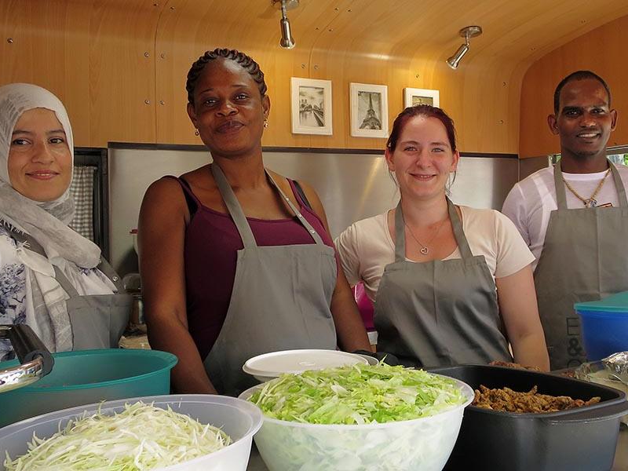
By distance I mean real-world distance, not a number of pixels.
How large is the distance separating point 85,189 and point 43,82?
1.97ft

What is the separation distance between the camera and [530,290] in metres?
2.12

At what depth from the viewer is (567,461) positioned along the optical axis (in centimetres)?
106

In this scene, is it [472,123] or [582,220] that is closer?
[582,220]

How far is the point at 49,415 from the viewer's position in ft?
3.39

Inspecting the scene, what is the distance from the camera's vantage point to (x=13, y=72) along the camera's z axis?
3632 millimetres

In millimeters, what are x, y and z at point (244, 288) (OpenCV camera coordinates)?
(-180, 138, 1803)

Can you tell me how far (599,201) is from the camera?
2.50m

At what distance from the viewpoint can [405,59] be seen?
462cm

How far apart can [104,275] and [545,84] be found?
375 centimetres

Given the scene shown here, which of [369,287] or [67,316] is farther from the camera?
[369,287]

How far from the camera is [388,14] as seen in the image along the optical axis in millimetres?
3980

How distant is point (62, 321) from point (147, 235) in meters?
0.29

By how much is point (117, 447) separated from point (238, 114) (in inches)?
46.9

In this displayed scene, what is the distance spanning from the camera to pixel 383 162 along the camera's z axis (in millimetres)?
4554

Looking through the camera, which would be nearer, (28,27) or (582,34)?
(28,27)

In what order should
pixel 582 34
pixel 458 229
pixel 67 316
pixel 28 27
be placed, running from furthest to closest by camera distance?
pixel 582 34
pixel 28 27
pixel 458 229
pixel 67 316

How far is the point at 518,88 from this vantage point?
5.00m

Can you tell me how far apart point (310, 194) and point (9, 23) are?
2.30 m

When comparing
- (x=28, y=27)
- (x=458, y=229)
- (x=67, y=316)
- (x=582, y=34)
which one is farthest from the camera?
(x=582, y=34)

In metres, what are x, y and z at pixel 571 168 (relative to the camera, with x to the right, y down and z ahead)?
(1.00, -0.26, 2.60)

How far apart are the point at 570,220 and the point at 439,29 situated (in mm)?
2169

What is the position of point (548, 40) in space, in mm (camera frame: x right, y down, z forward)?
(1552, -1293, 4448)
